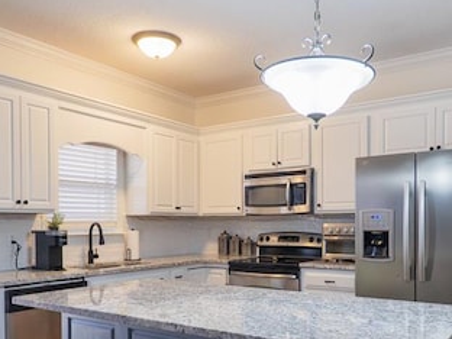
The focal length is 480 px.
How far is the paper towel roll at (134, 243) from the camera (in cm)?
458.2
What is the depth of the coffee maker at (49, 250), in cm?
365.1
